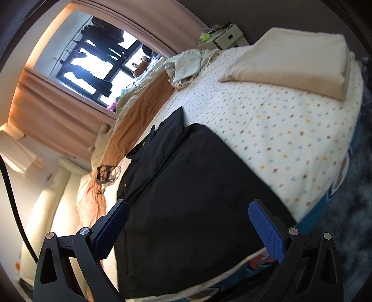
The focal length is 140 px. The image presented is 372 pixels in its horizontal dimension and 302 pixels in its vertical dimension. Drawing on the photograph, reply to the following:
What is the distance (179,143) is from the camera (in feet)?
1.50

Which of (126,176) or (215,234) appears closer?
(215,234)

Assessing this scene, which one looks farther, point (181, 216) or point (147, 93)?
point (147, 93)

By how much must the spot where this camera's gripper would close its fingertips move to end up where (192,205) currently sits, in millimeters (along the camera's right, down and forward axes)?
(7, 57, 156)

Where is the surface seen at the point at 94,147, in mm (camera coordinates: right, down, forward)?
(-1225, -160, 1591)

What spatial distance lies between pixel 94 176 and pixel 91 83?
1525mm

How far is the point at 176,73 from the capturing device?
0.81 meters

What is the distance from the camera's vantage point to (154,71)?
95.9cm

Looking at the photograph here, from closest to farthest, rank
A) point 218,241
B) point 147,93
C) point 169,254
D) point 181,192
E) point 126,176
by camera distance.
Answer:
point 218,241 < point 169,254 < point 181,192 < point 126,176 < point 147,93

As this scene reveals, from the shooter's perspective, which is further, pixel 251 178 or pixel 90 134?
pixel 90 134

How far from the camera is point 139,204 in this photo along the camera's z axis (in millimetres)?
471

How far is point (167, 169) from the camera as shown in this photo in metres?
0.43

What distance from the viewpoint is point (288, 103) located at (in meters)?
0.23

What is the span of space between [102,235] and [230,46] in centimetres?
173.4

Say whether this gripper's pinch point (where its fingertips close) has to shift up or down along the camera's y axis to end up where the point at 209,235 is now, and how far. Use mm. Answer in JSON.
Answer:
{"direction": "down", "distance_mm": 99}

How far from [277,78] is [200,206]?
348 mm

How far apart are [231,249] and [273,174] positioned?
0.467 ft

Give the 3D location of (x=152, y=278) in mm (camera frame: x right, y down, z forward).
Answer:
(-86, 284, 245)

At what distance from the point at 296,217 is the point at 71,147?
88.19 inches

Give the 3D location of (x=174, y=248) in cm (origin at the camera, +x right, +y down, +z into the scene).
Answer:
(-2.9, 19.1, 26.3)

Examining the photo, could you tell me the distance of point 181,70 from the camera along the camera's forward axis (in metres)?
0.79

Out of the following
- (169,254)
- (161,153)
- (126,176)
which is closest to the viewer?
(169,254)

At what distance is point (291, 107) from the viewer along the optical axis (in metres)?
0.22

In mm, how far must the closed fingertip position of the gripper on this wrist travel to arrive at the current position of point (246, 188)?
136

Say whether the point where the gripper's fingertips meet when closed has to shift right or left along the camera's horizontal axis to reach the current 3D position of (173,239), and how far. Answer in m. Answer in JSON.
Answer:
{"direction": "left", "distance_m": 0.034}

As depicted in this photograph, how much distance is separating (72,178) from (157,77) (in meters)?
1.67

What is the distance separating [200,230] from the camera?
0.804 feet
